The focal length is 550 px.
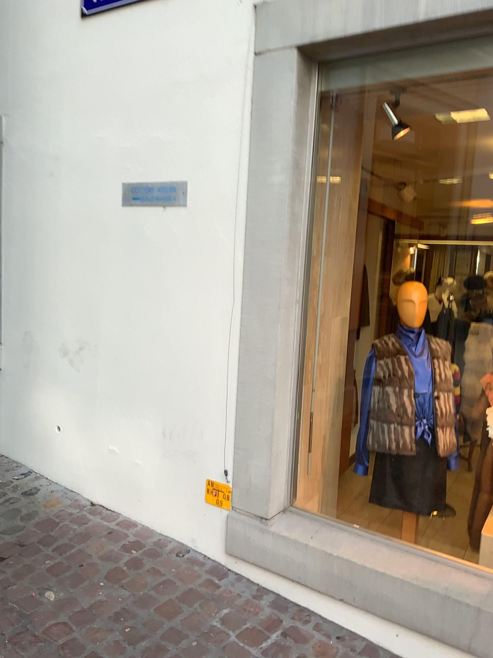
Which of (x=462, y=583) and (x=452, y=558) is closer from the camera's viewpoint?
(x=462, y=583)

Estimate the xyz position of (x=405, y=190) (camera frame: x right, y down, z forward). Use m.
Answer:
(1.23, -1.07, 4.26)

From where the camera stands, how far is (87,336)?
284 centimetres

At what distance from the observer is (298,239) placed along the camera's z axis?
224 cm

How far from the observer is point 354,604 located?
6.85 feet

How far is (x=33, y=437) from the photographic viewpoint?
3131 mm

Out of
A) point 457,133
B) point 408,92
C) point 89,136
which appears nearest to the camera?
point 408,92

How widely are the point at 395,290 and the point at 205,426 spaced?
1.11 m

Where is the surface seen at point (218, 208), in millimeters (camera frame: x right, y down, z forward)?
(-126, -509, 2342)

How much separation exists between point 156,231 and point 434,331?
256cm

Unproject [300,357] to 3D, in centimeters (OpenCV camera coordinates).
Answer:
(24, 13, 244)

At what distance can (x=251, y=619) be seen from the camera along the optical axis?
2090 mm

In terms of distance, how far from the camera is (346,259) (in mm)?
2807

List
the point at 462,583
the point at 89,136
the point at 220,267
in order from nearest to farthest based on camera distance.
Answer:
the point at 462,583, the point at 220,267, the point at 89,136

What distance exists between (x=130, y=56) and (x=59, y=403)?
5.93 feet

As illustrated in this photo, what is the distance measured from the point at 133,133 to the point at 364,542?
206cm

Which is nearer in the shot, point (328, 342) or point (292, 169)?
point (292, 169)

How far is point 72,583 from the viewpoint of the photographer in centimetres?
221

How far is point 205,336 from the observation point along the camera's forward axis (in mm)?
2439

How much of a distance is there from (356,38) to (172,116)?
882mm

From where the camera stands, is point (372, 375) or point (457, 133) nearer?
point (372, 375)

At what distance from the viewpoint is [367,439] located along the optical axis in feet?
8.72

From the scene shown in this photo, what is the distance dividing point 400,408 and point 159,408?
1.14m
